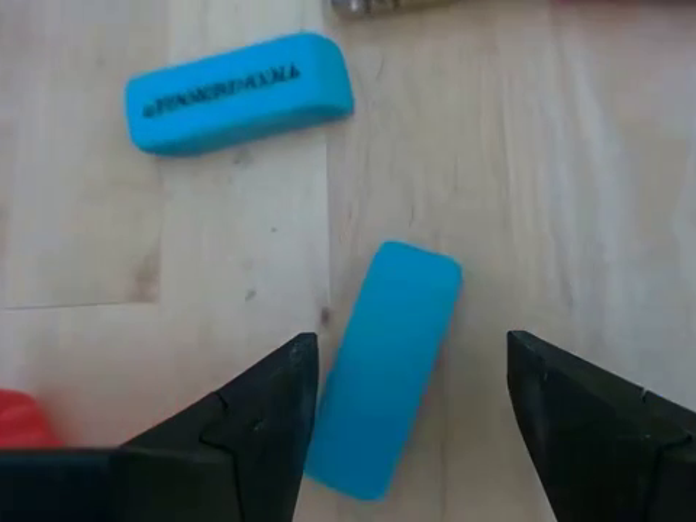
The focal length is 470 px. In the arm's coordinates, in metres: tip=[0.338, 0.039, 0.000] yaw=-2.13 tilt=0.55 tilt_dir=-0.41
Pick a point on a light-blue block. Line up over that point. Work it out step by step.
Light-blue block: at (383, 364)
Where the gripper would land: (408, 348)
Offset right in the picture: about -0.006 m
Offset up in the picture: about -0.004 m
Picture right, in the arm's axes = (cos(yaw), sin(yaw)) = (cos(-2.13), sin(-2.13)) = (-0.531, -0.848)
Picture up, in the arm's axes = (-sin(yaw), cos(yaw)) = (0.848, -0.531)
Move = offset right * picture right + offset up * picture up = -0.006 * (-0.531, -0.848) + (-0.004) * (0.848, -0.531) = (0.000, 0.007) m
Target = tip + move = (0.338, 0.039) + (0.000, 0.007) = (0.338, 0.046) m
Distance to move = sqrt(0.000^2 + 0.007^2) = 0.007 m
Lined up before moving (within 0.02 m)? 0.007 < 0.02, so yes
